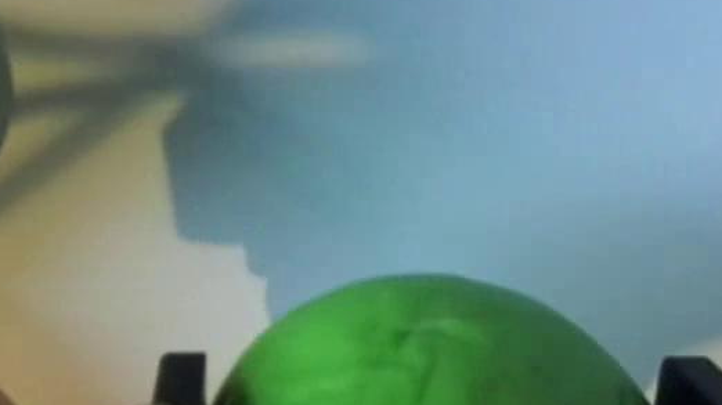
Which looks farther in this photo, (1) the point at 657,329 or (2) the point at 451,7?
(1) the point at 657,329

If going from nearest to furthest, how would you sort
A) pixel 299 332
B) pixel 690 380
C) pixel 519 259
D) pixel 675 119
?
pixel 299 332, pixel 690 380, pixel 675 119, pixel 519 259

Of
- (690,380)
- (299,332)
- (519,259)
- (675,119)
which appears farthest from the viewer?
(519,259)

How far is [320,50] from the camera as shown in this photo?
0.591 feet

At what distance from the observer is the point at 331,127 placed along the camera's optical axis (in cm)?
18.9

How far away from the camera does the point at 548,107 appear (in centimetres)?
18.0

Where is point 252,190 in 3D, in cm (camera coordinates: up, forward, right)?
(0.2, 20.1, -2.2)

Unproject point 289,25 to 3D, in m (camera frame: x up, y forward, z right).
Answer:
(0.031, 0.178, -0.013)

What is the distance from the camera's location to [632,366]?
0.700 feet

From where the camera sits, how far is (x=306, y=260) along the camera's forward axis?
209 mm

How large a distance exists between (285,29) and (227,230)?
4.8 cm

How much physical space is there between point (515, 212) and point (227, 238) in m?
0.06

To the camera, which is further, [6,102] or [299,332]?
[6,102]

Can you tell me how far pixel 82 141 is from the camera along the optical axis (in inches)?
7.87

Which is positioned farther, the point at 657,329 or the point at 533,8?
the point at 657,329

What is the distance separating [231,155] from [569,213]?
0.06m

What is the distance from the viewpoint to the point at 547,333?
13.6cm

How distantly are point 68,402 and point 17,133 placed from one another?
0.266ft

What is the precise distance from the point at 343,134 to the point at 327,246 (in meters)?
0.03

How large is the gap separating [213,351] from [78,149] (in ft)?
0.19

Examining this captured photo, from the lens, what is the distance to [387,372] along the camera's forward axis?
4.90 inches

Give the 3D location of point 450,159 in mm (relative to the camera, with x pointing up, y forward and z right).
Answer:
(8, 190, 16)

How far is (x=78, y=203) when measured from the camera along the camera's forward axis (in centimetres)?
21.0
